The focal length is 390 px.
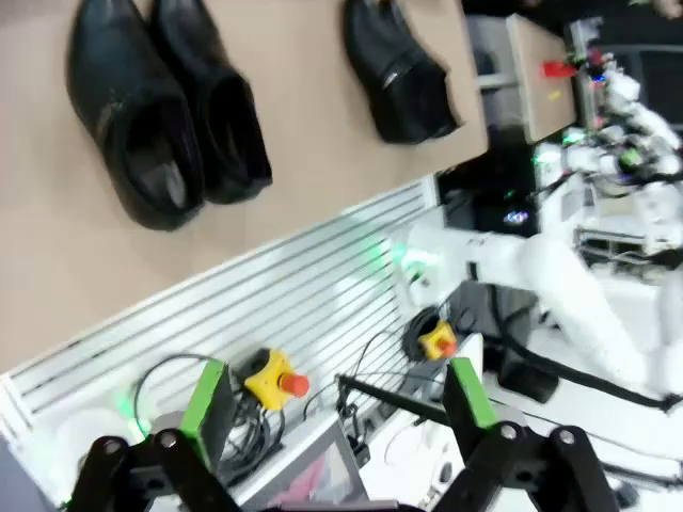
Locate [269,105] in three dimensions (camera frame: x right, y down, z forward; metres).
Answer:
(-0.089, -0.196, 0.452)

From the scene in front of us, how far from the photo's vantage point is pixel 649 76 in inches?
102.42

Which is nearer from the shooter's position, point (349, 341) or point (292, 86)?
point (292, 86)

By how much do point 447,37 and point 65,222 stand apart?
0.812 meters

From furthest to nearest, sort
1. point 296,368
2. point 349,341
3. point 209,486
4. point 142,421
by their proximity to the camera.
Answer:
point 349,341 > point 296,368 > point 142,421 > point 209,486

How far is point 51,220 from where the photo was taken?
28.8cm

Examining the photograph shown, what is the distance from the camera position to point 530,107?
146.1 centimetres

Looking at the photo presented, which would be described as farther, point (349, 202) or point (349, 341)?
point (349, 341)

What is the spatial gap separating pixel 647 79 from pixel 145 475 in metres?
4.414

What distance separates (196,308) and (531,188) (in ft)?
5.070

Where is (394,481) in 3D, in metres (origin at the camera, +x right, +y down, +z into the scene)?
(0.144, 0.593, 0.924)

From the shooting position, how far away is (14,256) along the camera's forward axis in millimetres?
263

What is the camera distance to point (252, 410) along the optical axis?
0.619 m

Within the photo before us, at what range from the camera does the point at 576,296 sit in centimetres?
58.1

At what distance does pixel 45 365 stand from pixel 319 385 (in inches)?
20.57

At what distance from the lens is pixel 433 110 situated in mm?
564

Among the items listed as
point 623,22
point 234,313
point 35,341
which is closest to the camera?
point 35,341

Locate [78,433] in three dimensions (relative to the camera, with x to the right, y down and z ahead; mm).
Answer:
(-340, 223, 384)

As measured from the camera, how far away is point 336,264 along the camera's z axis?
0.758 metres

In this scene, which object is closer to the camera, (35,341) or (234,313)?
(35,341)

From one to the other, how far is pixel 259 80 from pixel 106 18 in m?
0.214

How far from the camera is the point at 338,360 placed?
79.6cm

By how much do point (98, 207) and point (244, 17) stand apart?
0.291 m
